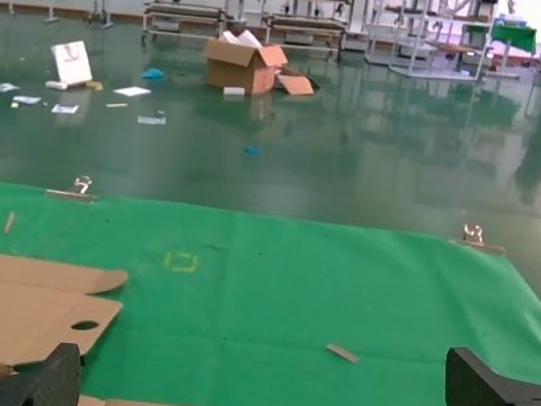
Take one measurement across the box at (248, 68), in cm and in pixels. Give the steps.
Physical size ≈ 57.2 cm
Edge pixels: (206, 64), (274, 71)
Size in the image = √((274 - 206)² + (71 - 64)²) = 68 px
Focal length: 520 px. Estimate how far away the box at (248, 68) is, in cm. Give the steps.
Depth = focal length · physical size / size in the image = 520 · 57.2 / 68 = 437.4 cm
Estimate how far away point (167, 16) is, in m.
6.04
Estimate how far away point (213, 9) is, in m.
5.95
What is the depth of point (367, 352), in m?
0.51
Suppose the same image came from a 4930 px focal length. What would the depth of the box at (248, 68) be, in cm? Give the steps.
Depth = focal length · physical size / size in the image = 4930 · 57.2 / 68 = 4147.0 cm
